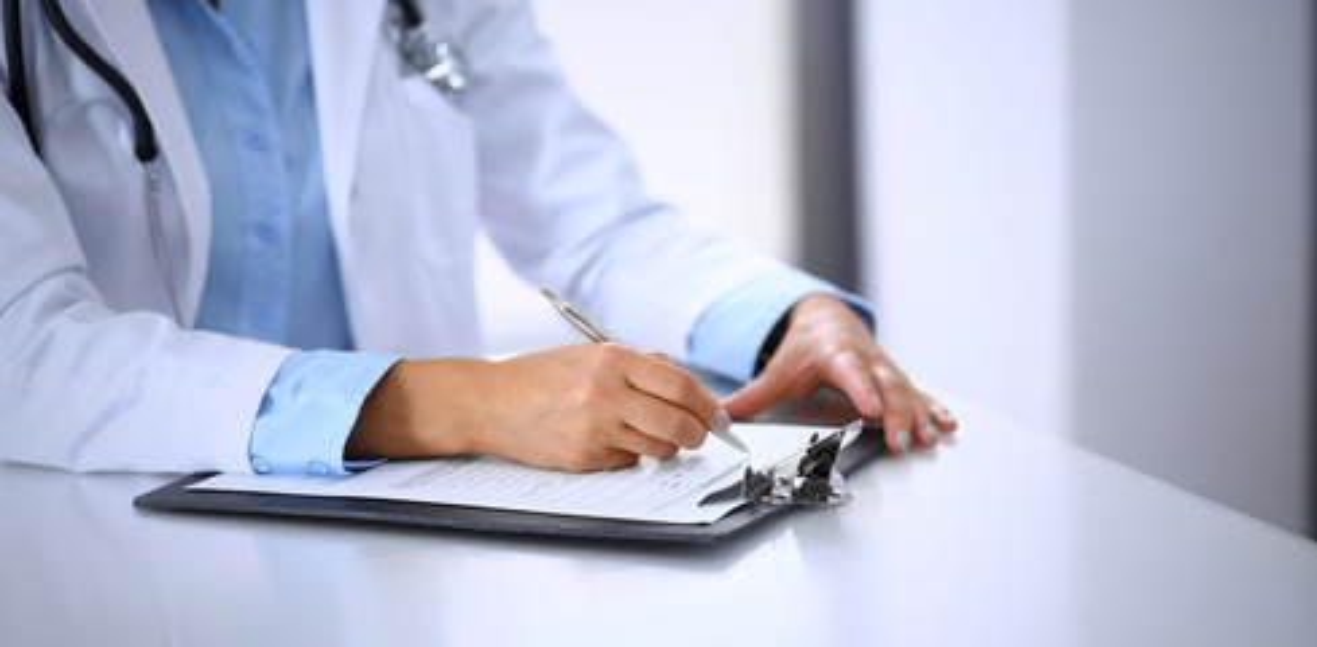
The buttoned cuff seen at (313, 413) sits 35.9 inches from the camera.
The silver clipboard clip seen at (795, 475) sits 33.2 inches from the camera.
The pen seen at (610, 338) lies at roughly 36.9 inches from the camera.
